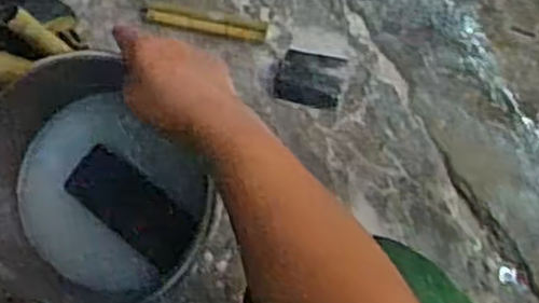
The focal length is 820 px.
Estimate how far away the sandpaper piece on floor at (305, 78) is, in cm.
88.8
